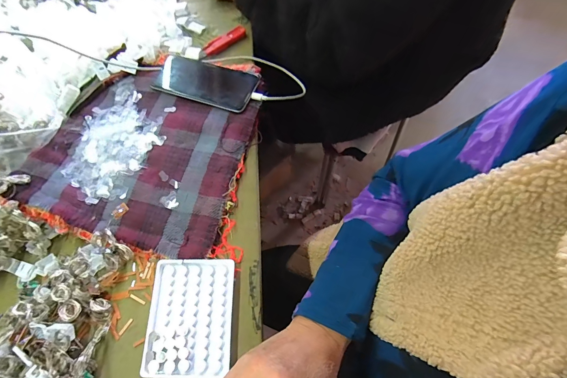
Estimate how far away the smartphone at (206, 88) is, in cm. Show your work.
Edge pixels: (160, 69), (252, 96)
True size parallel to the image plane ~ 14.9 cm
Size in the image = sqrt((252 - 160)**2 + (96 - 69)**2) = 96 px
Focal length ~ 310 px
Distance from the camera = focal length * true size / size in the image = 310 * 14.9 / 96 = 48.1 cm
